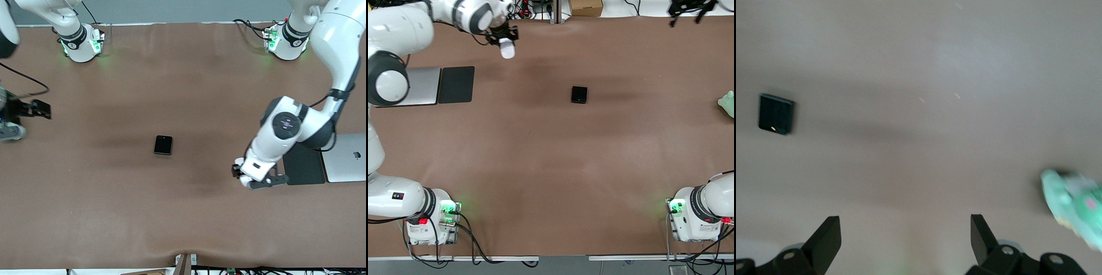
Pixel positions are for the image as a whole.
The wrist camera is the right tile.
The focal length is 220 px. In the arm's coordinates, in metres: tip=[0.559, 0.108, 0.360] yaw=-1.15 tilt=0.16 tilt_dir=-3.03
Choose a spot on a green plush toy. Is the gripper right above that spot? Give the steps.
Green plush toy: pixel (1075, 204)
Where the gripper would land: (922, 122)
Gap right in the picture ≈ 0.309 m
Gap up in the picture ≈ -0.144 m
Picture right, in the arm's axes = (cos(yaw), sin(yaw)) = (cos(-1.15), sin(-1.15)) = (0.408, -0.913)
Picture up, in the arm's axes = (-sin(yaw), cos(yaw)) = (0.913, 0.408)
Move = gap right × picture right + gap up × picture up = 0.309 × (0.408, -0.913) + (-0.144) × (0.913, 0.408) = (-0.005, -0.341) m
New position = tip + move = (0.559, 0.108) + (-0.005, -0.341) = (0.554, -0.233) m
Distance to move = √((-0.005)² + (-0.341)²) = 0.341 m
Lined up (within 0.02 m)? 0.341 ≥ 0.02, so no
